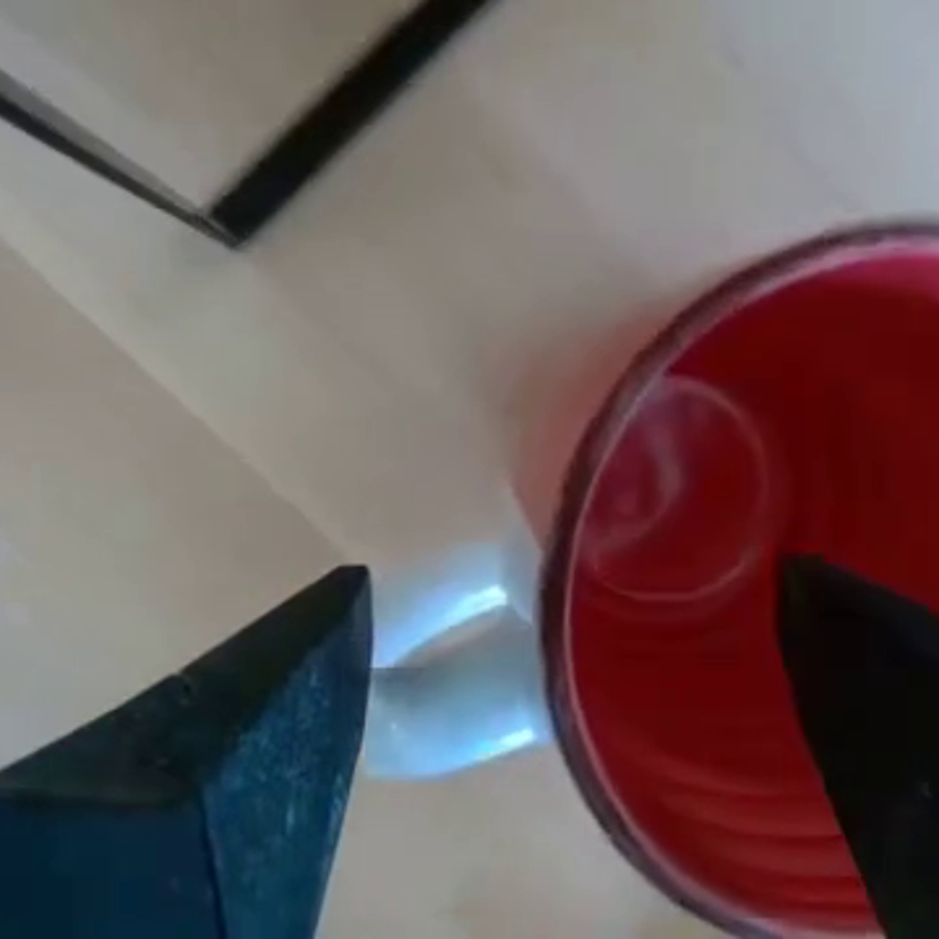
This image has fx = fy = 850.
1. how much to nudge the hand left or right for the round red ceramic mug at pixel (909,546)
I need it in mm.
right: 73 millimeters
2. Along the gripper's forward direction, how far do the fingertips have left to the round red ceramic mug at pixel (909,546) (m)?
0.058 meters
